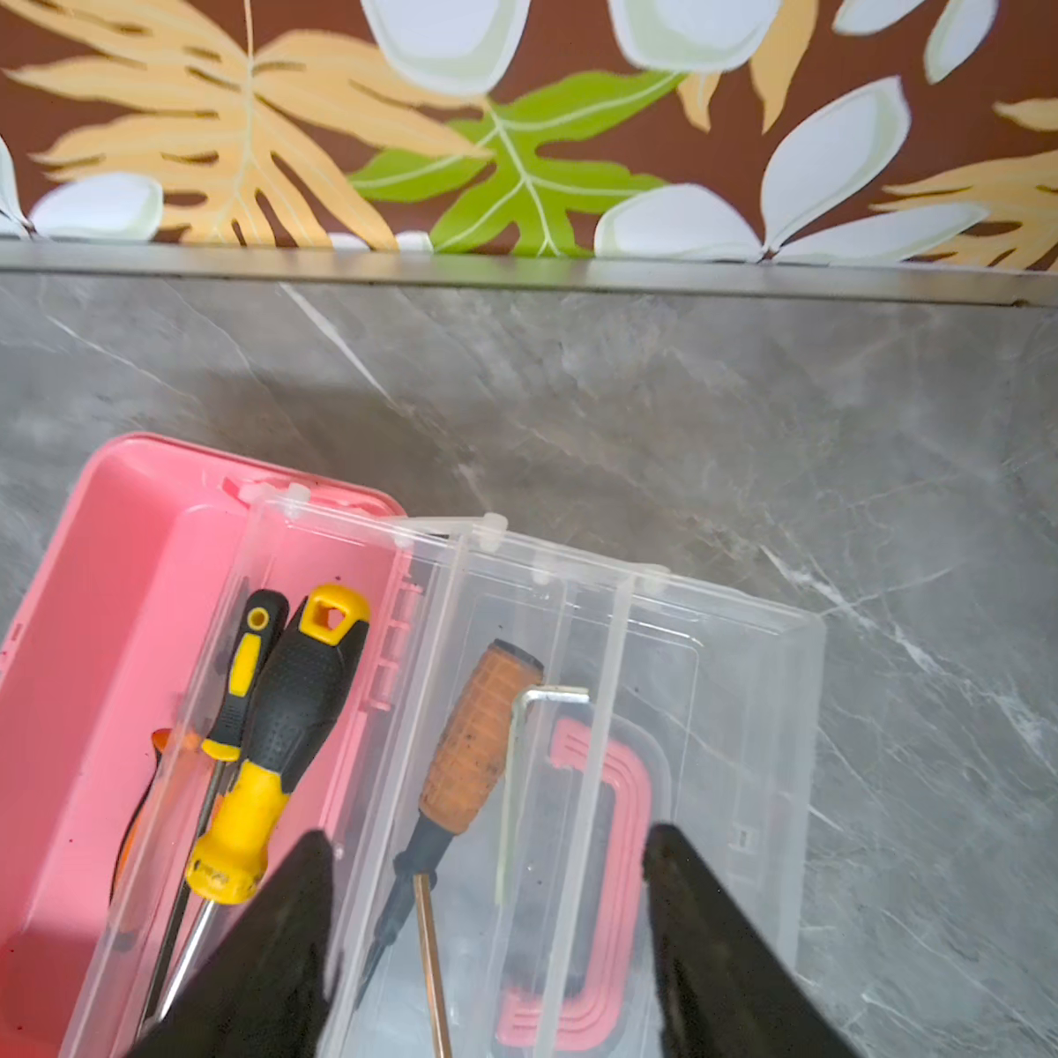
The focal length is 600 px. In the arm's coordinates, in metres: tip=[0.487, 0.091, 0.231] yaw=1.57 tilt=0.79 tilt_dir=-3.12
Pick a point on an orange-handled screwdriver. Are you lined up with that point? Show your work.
Orange-handled screwdriver: pixel (474, 741)
Spot straight below the gripper: (486, 797)
Error right in the picture ~ -0.004 m
Error up in the picture ~ 0.017 m
Picture right, in the arm's axes = (cos(yaw), sin(yaw)) = (cos(1.57), sin(1.57)) = (0.001, 1.000)
Picture up, in the arm's axes = (-sin(yaw), cos(yaw)) = (-1.000, 0.001)
Move = error right * picture right + error up * picture up = -0.004 * (0.001, 1.000) + 0.017 * (-1.000, 0.001) = (-0.017, -0.004) m
Goal = tip + move = (0.487, 0.091) + (-0.017, -0.004) = (0.470, 0.087) m
Distance to move = sqrt((-0.017)**2 + (-0.004)**2) = 0.017 m
Lined up (within 0.02 m)? 0.017 < 0.02, so yes
